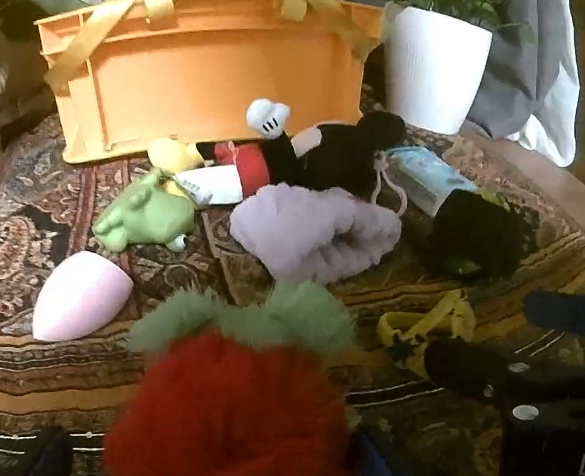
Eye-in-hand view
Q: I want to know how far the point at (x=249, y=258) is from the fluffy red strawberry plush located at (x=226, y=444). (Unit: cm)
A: 14.7 cm
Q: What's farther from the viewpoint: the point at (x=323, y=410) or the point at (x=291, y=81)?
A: the point at (x=291, y=81)
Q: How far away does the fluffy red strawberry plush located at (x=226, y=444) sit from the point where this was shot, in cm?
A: 8.4 cm
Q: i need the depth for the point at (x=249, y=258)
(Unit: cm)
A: 22.6 cm
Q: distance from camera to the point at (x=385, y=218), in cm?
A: 21.7 cm
